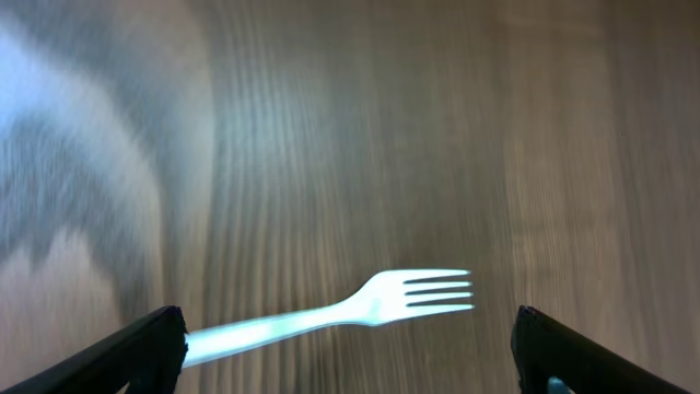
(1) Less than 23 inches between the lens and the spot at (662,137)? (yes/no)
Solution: yes
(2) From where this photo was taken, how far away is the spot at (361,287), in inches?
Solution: approx. 7.5 inches
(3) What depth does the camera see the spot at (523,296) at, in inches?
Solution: approx. 8.9 inches
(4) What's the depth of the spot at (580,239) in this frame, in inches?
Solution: approx. 9.7 inches
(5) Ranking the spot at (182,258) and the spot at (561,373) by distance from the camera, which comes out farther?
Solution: the spot at (182,258)
